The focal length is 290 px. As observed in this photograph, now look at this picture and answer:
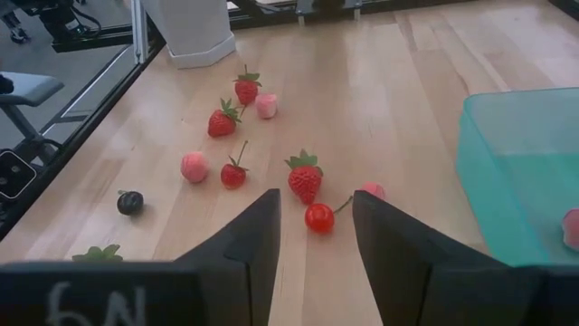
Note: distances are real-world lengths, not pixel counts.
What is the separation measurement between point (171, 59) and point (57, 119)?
2.344m

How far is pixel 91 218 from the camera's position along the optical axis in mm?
313

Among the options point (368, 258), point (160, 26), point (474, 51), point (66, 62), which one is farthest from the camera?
point (66, 62)

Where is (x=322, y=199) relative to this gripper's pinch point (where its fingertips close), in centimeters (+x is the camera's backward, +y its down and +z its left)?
(-17.5, 1.7, -2.2)

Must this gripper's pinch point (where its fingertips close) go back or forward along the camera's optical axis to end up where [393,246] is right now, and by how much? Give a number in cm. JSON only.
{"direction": "back", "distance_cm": 3.5}

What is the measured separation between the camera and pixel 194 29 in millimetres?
483

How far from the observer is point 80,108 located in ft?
7.709

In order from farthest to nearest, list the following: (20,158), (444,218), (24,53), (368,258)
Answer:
(24,53) → (20,158) → (444,218) → (368,258)

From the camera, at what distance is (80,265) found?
36mm

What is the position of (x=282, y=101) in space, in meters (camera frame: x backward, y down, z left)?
(-0.409, -0.084, 0.009)

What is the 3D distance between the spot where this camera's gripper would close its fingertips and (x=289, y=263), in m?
0.150

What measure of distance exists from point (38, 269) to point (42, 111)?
3.151m

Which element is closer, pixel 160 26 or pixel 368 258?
pixel 368 258

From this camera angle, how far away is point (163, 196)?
319mm

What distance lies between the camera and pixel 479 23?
0.478m

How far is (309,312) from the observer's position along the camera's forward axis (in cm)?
21.4

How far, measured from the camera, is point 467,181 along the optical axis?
0.259m

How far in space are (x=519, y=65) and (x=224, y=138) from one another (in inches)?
15.64

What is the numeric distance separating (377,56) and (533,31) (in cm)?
23.2

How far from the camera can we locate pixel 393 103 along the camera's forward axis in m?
0.369

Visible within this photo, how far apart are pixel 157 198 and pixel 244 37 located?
1.322 ft

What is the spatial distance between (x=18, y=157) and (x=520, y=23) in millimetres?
729

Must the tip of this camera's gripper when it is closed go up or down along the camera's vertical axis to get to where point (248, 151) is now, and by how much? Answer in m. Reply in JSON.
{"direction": "up", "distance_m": 0.031}

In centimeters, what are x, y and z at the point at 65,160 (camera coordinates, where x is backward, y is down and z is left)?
(-39.8, -0.2, 30.7)

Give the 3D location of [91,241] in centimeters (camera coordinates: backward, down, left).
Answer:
(-29.1, 7.9, 19.8)

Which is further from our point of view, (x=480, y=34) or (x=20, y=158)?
(x=480, y=34)

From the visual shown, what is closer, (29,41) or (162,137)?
(162,137)
